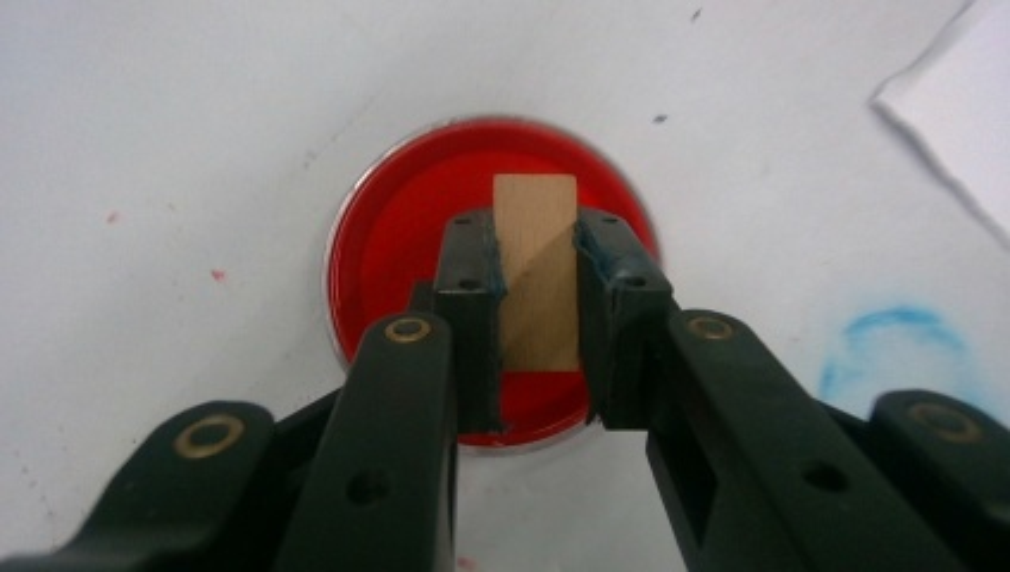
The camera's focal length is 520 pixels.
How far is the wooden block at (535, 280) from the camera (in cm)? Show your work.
Physical span ≈ 3.6 cm
Edges: (534, 174), (537, 369)
Span in the image = √((537 − 534)² + (369 − 174)²) = 195 px
Depth = focal length × physical span ÷ span in the image = 520 × 3.6 ÷ 195 = 9.6 cm
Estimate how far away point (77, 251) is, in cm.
13.5
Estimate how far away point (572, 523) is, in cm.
12.9
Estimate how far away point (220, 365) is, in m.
0.132
